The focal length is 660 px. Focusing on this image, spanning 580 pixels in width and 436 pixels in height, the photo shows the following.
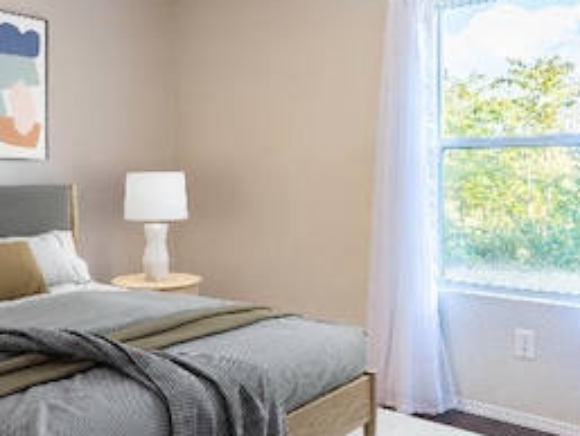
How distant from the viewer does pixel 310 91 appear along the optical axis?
13.2ft

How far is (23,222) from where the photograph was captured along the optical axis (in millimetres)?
3654

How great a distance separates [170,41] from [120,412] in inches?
136

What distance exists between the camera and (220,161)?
448 cm

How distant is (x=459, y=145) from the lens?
140 inches

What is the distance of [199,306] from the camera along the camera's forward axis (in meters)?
2.87

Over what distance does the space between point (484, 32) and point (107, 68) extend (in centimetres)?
232

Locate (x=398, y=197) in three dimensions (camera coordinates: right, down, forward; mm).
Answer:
(561, -116, 3527)

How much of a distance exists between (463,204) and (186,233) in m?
2.02

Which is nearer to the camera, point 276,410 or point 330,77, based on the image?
point 276,410

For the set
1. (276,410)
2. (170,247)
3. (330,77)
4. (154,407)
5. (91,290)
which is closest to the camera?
(154,407)

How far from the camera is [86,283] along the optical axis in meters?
3.58

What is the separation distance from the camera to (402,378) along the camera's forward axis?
3.53 metres

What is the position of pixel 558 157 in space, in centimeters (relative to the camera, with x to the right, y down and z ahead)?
(129, -31, 329)

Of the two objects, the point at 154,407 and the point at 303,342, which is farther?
the point at 303,342

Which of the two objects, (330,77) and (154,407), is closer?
(154,407)

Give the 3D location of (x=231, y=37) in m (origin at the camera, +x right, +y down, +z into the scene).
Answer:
(-0.40, -1.22, 4.36)

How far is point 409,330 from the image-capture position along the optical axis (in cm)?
351

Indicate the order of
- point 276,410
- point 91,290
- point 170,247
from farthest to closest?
1. point 170,247
2. point 91,290
3. point 276,410

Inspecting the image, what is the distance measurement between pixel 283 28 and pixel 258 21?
21 cm

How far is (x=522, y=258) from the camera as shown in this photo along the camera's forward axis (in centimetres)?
344

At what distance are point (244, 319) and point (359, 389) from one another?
52 centimetres

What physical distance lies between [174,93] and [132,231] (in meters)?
1.05
